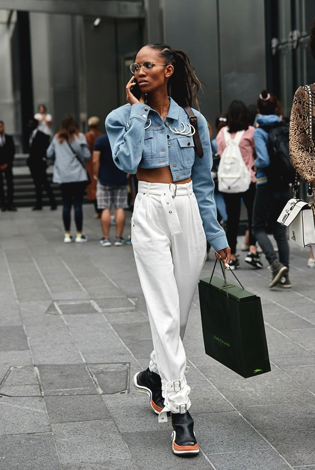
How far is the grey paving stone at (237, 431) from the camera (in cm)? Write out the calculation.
Edges: (198, 442), (261, 437)
Physical size: about 32.0 cm
Size in pixels = sqrt((261 - 198)^2 + (442 - 437)^2) = 63 px
Focal length: about 740 px
Depth = focal length * physical size / size in pixels = 740 * 32.0 / 63 = 375.9 cm
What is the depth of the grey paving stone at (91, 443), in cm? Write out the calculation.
Edges: (56, 445), (126, 446)
Physical size: about 35.0 cm
Size in pixels = sqrt((126 - 56)^2 + (446 - 445)^2) = 70 px
Depth = focal length * physical size / size in pixels = 740 * 35.0 / 70 = 370.0 cm
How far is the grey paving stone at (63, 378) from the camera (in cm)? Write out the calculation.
Edges: (39, 380), (92, 379)
Physical size: about 34.0 cm
Size in pixels = sqrt((92 - 39)^2 + (380 - 379)^2) = 53 px
Depth = focal length * physical size / size in pixels = 740 * 34.0 / 53 = 474.7 cm
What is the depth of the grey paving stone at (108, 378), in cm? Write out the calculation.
Edges: (87, 368), (130, 368)
Physical size: about 27.7 cm
Size in pixels = 130 - 87 = 43 px
Depth = focal length * physical size / size in pixels = 740 * 27.7 / 43 = 476.7 cm
